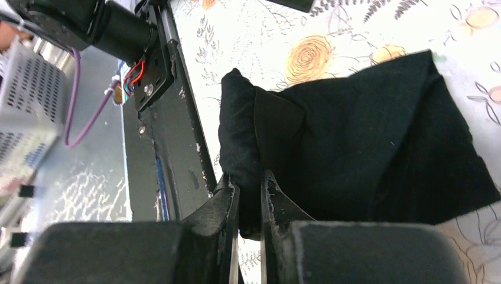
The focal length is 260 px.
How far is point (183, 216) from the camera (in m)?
0.232
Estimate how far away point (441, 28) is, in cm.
13.9
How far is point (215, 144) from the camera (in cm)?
22.9
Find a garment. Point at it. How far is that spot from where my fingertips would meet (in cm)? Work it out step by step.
Where the fingertips would meet: pixel (251, 176), depth ≈ 14.9 cm
Garment: pixel (380, 163), depth ≈ 12.7 cm
Ahead = object depth − fingertip depth = 12.7 − 14.9 = -2.2 cm
Right of the fingertips ≈ 6.4 cm
Down from the fingertips ≈ -0.9 cm
Straight-line distance = √(ahead² + right² + down²) = √((-2.2)² + 6.4² + (-0.9)²) = 6.8 cm
